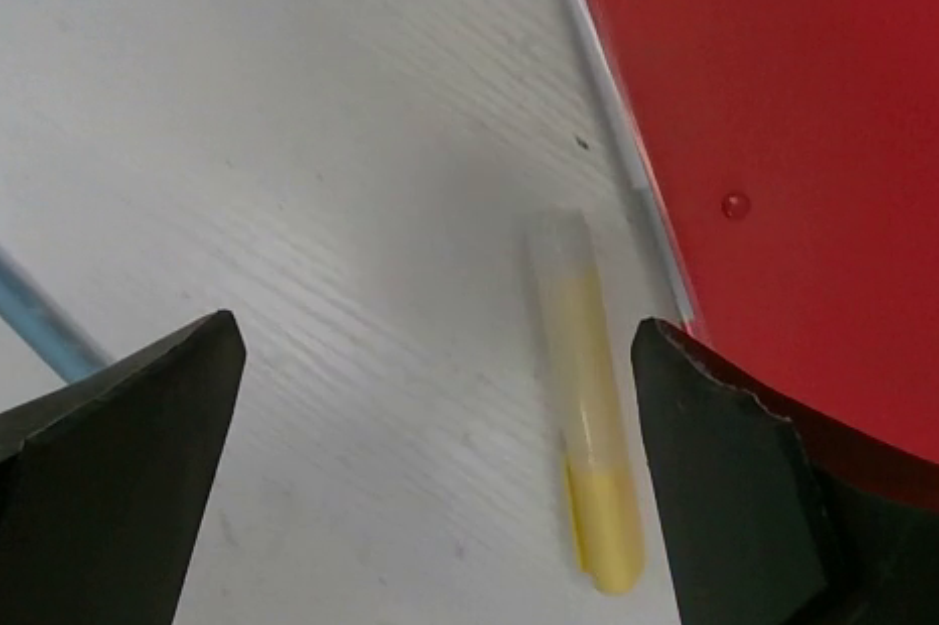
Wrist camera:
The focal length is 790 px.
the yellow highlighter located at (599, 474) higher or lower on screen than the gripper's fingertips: Lower.
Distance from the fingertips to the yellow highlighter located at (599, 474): 116 millimeters.
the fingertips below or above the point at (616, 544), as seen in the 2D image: Above.
